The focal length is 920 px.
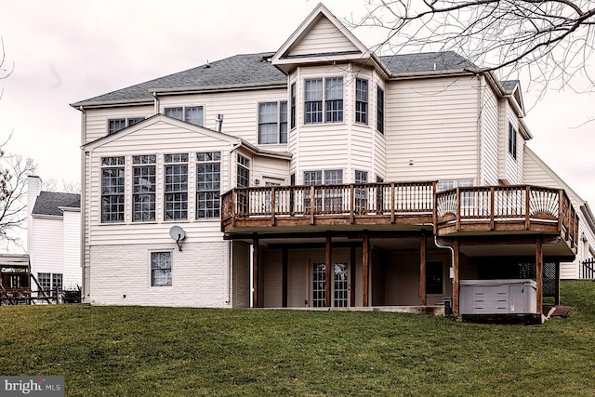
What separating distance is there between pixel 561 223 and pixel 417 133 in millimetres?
7313

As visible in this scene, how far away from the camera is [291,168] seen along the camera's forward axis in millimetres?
31453

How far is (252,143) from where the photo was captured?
3256 centimetres

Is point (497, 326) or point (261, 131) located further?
point (261, 131)

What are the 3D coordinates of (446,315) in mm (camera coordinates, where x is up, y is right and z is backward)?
(-3345, 4261, -26266)

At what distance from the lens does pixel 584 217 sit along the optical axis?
4316cm

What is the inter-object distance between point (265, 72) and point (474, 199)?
1043 centimetres

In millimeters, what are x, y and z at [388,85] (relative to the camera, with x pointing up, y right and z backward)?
(3907, 3123, -31688)

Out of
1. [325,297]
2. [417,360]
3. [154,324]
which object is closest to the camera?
[417,360]

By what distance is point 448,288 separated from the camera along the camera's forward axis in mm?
32000

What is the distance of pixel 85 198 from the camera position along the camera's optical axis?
3209cm

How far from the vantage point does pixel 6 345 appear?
21875 mm

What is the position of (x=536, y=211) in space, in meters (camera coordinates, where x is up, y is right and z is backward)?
(-0.36, 6.57, -25.25)

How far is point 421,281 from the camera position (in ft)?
90.4

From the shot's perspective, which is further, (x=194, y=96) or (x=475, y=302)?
(x=194, y=96)

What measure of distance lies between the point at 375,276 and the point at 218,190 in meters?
6.22

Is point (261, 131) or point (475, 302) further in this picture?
point (261, 131)

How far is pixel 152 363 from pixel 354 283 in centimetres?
1142

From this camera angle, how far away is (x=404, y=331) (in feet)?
76.5

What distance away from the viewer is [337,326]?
23516mm

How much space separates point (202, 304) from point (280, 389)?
39.5 feet

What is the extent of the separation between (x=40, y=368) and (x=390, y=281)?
15786 mm

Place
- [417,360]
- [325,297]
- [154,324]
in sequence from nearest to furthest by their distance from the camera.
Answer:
[417,360], [154,324], [325,297]
